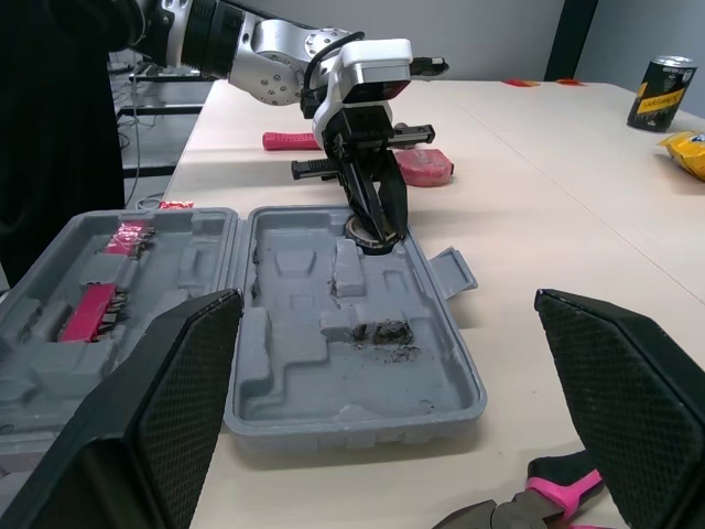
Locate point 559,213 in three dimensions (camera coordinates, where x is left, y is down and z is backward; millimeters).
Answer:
(-194, -51, -395)

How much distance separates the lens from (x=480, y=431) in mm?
202

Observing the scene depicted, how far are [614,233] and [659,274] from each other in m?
0.060

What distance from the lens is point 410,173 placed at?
0.422 metres

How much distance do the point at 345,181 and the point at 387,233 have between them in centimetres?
5.3

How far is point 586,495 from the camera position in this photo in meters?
0.173

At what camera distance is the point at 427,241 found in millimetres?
337

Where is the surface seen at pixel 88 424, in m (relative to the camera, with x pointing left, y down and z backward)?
(0.035, 0.021, -0.057)

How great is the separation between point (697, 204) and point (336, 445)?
463 millimetres

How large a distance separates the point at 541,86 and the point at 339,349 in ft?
2.582

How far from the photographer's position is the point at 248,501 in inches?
6.74

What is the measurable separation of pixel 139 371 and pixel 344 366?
0.555ft

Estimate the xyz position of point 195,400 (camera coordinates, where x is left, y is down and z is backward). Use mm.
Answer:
(27, 23, -73)

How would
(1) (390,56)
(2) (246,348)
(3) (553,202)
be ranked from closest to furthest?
(2) (246,348) → (1) (390,56) → (3) (553,202)

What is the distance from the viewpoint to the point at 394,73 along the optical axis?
0.274m

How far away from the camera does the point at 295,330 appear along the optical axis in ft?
0.802

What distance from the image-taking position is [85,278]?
0.863 ft

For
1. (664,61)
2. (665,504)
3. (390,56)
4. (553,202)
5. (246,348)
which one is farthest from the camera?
(664,61)

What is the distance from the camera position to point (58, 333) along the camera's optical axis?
0.229m

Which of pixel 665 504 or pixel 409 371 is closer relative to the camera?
pixel 665 504

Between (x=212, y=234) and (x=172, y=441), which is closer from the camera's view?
(x=172, y=441)

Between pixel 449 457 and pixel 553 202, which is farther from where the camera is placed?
pixel 553 202

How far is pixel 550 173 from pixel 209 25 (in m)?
0.370
